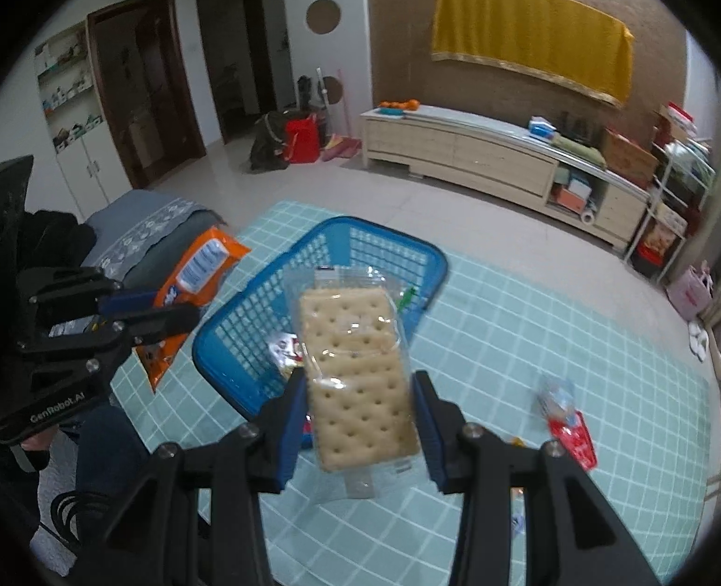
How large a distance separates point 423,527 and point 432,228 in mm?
1213

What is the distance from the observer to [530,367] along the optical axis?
0.338 m

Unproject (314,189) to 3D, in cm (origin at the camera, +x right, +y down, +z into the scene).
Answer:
(-26.5, -59.5, 157.1)

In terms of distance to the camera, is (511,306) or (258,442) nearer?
(258,442)

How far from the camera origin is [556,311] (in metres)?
0.395

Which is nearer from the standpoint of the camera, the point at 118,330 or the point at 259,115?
the point at 118,330

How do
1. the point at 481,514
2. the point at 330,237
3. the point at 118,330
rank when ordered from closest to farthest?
the point at 481,514 → the point at 118,330 → the point at 330,237

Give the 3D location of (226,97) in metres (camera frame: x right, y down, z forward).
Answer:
(-1.762, -2.594, 2.839)

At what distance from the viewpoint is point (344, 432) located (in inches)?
3.92

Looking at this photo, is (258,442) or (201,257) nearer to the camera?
(258,442)

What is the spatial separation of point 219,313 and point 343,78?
199.6cm

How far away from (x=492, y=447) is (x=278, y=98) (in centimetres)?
367.4

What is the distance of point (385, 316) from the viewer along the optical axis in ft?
0.397

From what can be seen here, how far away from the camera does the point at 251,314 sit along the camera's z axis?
0.305 m

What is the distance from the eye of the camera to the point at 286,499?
24.9 cm

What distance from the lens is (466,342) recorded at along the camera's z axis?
37.4 cm

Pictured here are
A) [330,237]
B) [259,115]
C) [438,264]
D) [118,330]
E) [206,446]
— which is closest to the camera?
[206,446]

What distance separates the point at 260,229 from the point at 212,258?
0.496 metres

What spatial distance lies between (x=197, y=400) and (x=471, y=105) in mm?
1885

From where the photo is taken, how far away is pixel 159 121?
226.3 cm

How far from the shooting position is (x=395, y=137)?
145.1cm

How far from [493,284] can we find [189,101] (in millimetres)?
2980

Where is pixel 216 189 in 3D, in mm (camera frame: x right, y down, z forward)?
(-1010, -735, 1747)
